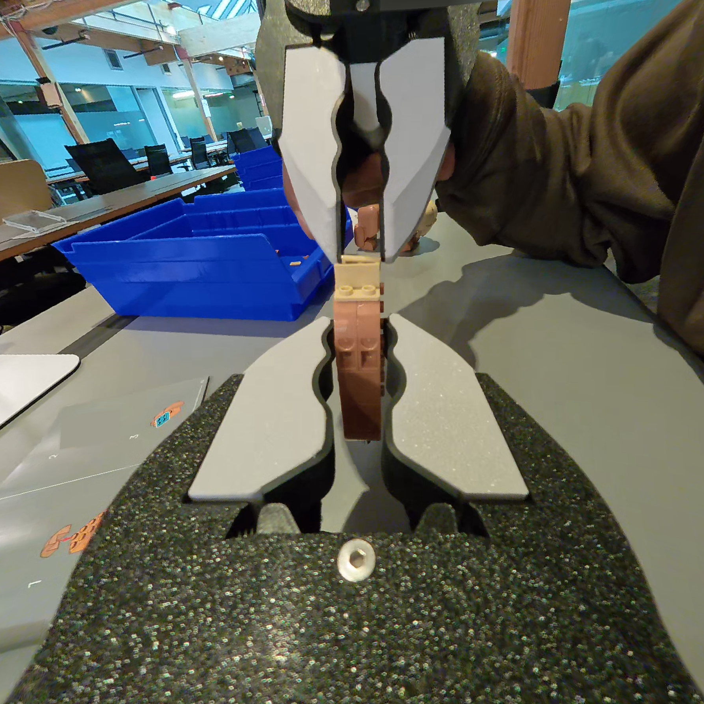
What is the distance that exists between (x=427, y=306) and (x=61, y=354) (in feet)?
1.38

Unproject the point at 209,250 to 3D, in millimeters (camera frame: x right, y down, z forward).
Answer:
(-137, -100, 311)

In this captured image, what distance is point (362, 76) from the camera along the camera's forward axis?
14.9 cm

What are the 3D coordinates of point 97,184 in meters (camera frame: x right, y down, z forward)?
(-1.962, -1.313, 2.484)

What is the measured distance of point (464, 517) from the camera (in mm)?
64

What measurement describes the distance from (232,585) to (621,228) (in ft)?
1.14

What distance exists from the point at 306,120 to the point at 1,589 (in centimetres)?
25.5

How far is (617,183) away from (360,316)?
0.856 feet

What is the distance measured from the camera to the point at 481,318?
308 mm

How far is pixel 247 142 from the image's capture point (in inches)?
176.31

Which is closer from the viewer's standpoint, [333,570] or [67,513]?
[333,570]

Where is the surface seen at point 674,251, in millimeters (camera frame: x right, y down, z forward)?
(231, -73, 218)

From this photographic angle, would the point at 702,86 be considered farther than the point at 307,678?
Yes

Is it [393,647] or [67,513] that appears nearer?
[393,647]

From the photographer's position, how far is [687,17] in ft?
0.65

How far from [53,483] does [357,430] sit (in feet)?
0.73

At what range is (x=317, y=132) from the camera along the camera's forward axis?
12.6 cm

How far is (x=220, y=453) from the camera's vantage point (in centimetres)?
7.3

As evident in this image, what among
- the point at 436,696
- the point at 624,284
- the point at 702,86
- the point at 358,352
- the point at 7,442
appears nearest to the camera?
the point at 436,696

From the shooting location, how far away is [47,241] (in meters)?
1.41

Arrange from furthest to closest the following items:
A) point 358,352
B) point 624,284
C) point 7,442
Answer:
1. point 624,284
2. point 7,442
3. point 358,352

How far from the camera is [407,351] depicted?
0.340ft

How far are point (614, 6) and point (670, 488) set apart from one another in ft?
18.31
